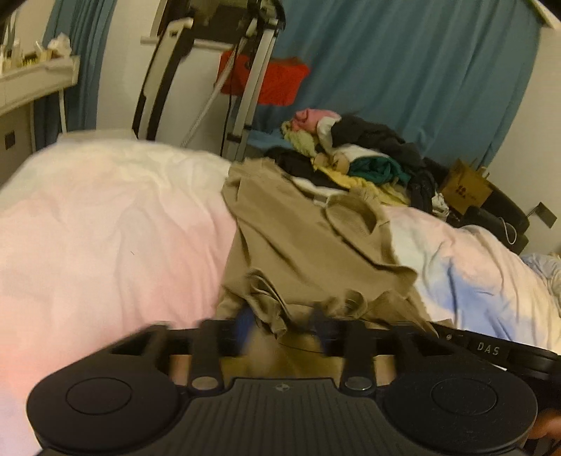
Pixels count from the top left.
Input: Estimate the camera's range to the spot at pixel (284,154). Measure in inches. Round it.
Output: 40
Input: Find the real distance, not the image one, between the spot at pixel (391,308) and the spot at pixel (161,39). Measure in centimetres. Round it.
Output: 123
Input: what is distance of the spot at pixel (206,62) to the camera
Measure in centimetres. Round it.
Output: 107
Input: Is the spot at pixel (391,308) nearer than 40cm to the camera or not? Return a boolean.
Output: True
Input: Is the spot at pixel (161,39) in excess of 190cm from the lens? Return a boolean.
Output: False
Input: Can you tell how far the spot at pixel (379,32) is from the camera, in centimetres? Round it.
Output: 94
